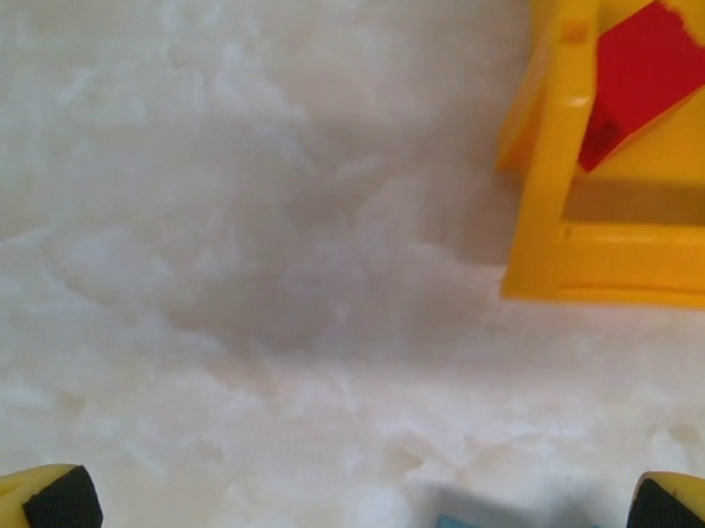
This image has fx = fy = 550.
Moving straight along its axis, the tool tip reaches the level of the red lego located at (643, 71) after 11.5 cm.
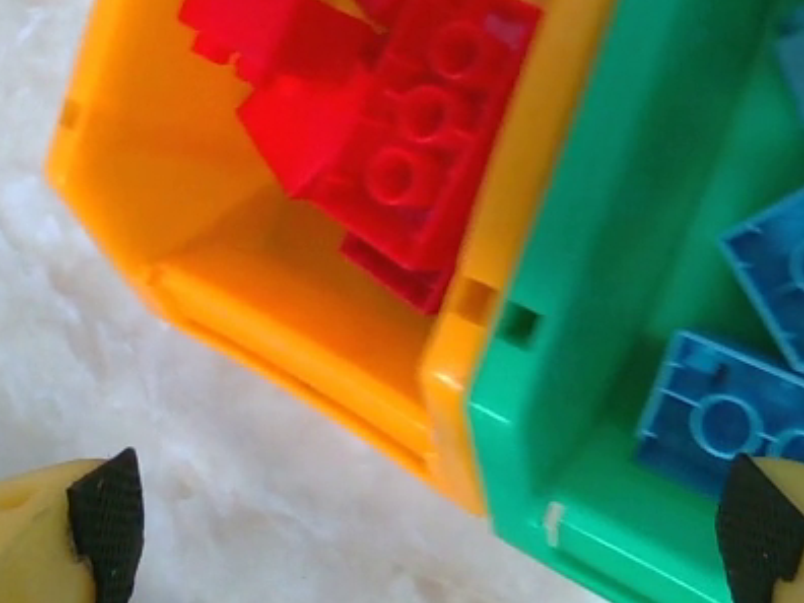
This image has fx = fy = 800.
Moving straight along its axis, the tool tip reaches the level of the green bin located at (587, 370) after 5.8 cm.
